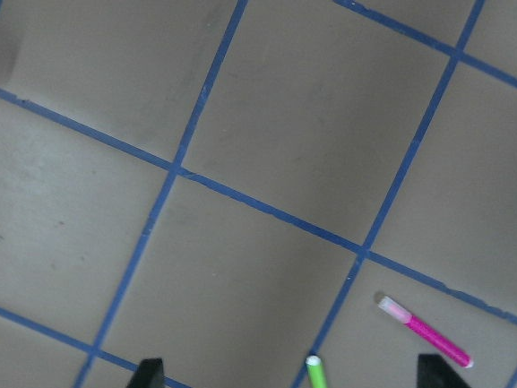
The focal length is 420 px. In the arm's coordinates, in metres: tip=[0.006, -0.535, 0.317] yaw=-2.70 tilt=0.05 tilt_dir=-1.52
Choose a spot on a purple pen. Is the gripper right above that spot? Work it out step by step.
Purple pen: pixel (405, 317)
Spot straight below the gripper: (265, 249)
Offset right in the picture ≈ 0.161 m
Offset up in the picture ≈ -0.084 m
Picture right, in the arm's axes = (cos(yaw), sin(yaw)) = (cos(-2.70), sin(-2.70)) = (-0.904, -0.427)
Picture up, in the arm's axes = (-sin(yaw), cos(yaw)) = (0.427, -0.904)
Move = offset right · picture right + offset up · picture up = 0.161 · (-0.904, -0.427) + (-0.084) · (0.427, -0.904) = (-0.181, 0.007) m
Goal = tip + move = (0.006, -0.535) + (-0.181, 0.007) = (-0.175, -0.528) m
Distance to move = √((-0.181)² + 0.007²) = 0.181 m
Lined up (within 0.02 m)? 0.181 ≥ 0.02, so no
